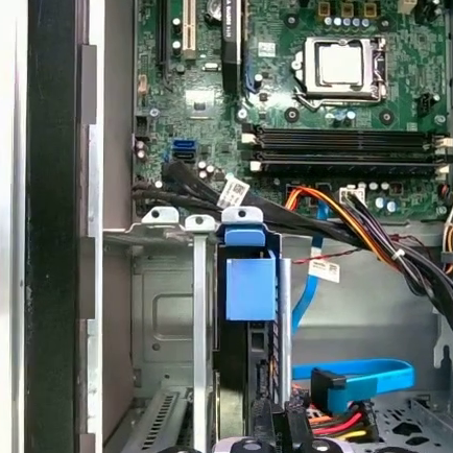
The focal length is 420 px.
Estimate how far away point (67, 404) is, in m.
0.15
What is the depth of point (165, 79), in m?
0.31
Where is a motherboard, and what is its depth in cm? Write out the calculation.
Pixel: (278, 94)
Opposite edges: (135, 111), (447, 111)
Apparent span = 447 - 135 = 312 px
Real span ≈ 24.3 cm
Distance = focal length × real span / apparent span = 420 × 24.3 / 312 = 32.7 cm
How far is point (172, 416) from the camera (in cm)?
26.2
